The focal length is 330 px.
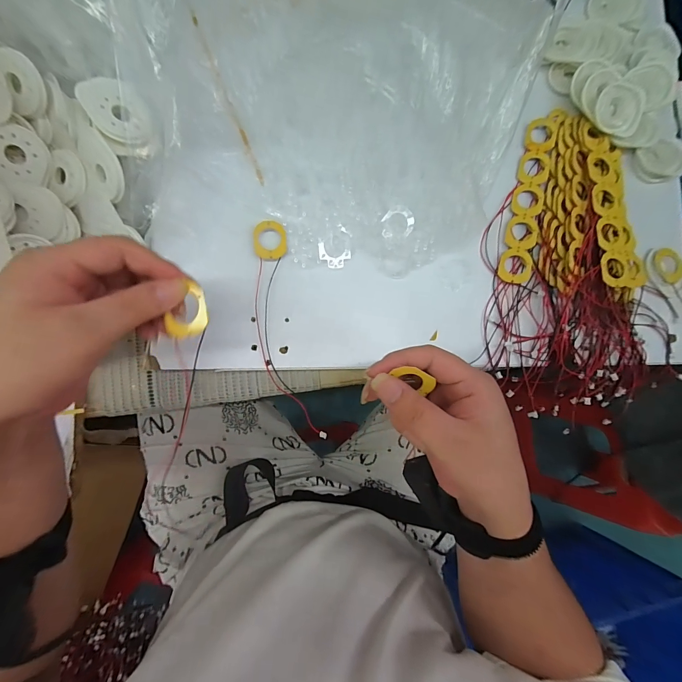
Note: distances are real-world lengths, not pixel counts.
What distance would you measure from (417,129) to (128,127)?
0.26m

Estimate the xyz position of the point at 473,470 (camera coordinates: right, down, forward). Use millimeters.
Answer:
(90, 87, 225)

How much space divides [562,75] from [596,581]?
42.09 inches

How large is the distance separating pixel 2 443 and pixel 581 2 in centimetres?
69.1

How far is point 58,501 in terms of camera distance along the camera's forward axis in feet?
0.77

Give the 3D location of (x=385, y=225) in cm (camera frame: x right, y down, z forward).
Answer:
(4.5, -11.6, 33.4)

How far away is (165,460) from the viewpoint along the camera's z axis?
1.590 ft

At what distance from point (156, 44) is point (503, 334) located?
1.375 ft

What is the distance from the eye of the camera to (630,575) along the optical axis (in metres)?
0.81

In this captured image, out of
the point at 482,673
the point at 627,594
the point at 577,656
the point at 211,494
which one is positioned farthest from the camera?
the point at 627,594

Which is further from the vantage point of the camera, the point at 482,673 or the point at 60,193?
the point at 60,193

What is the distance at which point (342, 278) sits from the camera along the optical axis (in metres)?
0.34

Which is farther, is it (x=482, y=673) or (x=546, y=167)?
(x=546, y=167)

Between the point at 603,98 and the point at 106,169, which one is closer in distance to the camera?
the point at 106,169

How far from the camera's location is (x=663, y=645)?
83.5cm

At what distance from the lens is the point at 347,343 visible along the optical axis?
0.34 meters

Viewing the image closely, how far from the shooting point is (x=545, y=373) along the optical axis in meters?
0.37

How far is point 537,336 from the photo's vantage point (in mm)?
354

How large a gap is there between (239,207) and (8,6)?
224 millimetres

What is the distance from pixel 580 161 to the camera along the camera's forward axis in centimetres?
36.8

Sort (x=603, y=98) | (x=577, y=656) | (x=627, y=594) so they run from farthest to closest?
(x=627, y=594), (x=603, y=98), (x=577, y=656)

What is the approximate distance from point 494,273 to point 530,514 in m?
0.23

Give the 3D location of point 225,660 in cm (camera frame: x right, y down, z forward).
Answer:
(-7.9, 21.8, 22.6)
